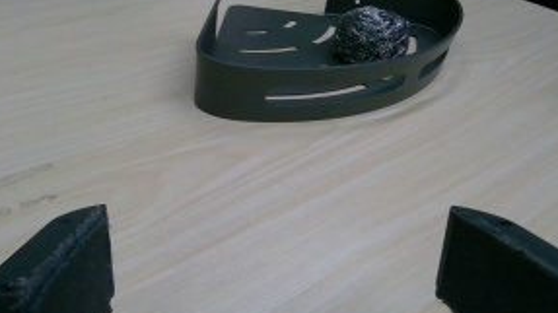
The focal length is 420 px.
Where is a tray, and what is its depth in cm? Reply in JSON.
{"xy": [313, 94], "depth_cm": 30.2}
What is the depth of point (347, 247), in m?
0.22
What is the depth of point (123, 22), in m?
0.40
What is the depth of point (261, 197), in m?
0.24
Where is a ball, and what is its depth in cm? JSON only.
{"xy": [372, 34], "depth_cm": 34.6}
